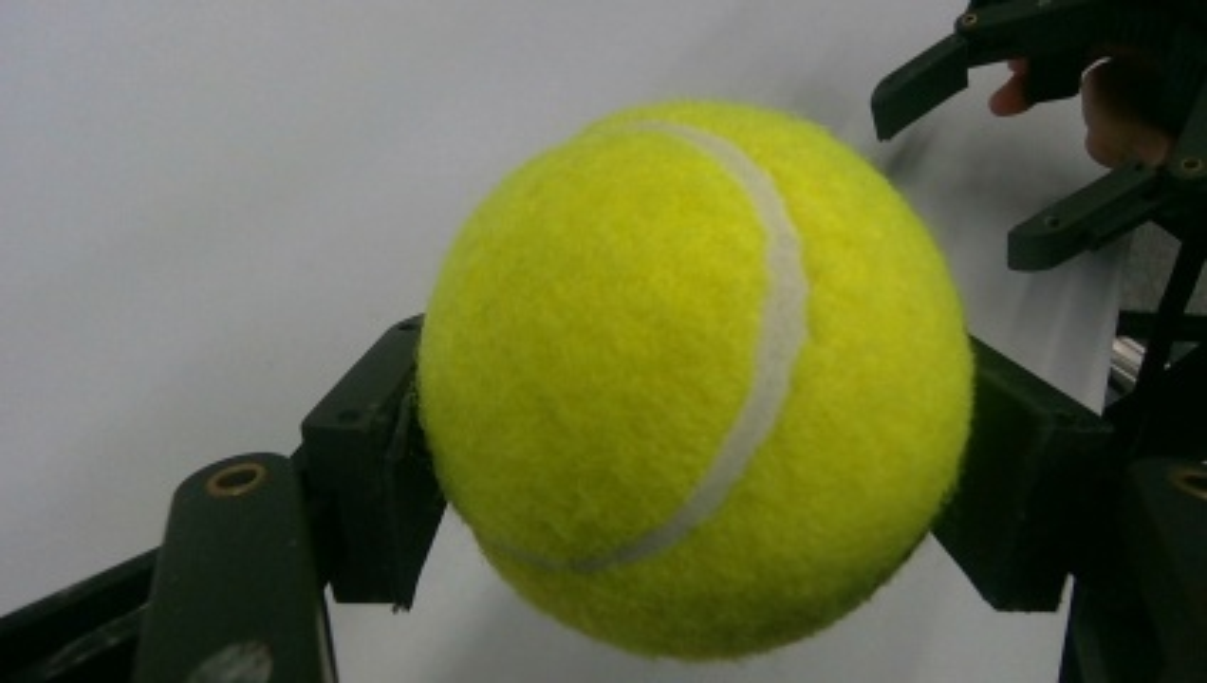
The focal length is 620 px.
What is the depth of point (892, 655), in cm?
18.8
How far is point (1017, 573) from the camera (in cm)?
7.5
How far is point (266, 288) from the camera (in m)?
0.196
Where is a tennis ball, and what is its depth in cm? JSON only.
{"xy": [698, 359], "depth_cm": 4.3}
